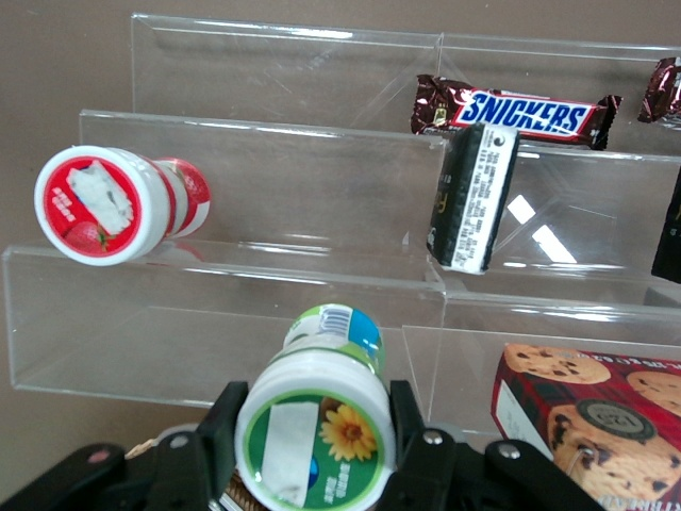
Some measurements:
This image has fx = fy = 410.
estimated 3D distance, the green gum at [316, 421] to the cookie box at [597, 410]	0.11 meters
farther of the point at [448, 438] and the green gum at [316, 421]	the green gum at [316, 421]
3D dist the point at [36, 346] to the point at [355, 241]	0.20 meters
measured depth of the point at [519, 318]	0.21 meters
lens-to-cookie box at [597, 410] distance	0.15 meters
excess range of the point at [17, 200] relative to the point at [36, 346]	0.13 meters
